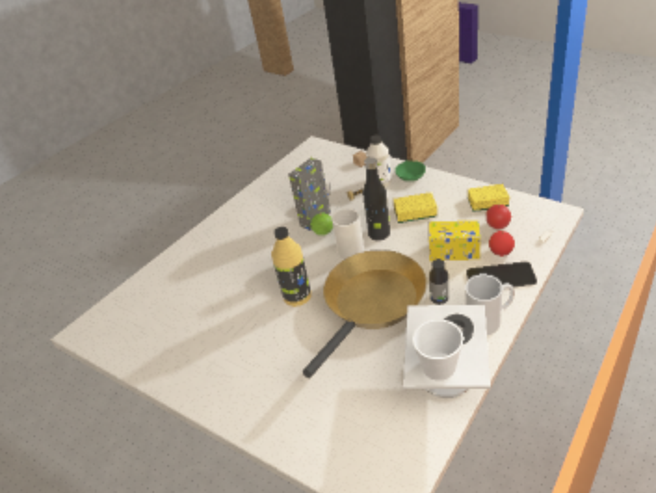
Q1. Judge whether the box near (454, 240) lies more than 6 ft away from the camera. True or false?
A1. false

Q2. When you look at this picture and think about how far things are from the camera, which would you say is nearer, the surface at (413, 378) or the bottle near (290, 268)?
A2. the surface at (413, 378)

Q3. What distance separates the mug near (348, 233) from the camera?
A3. 4.8 ft

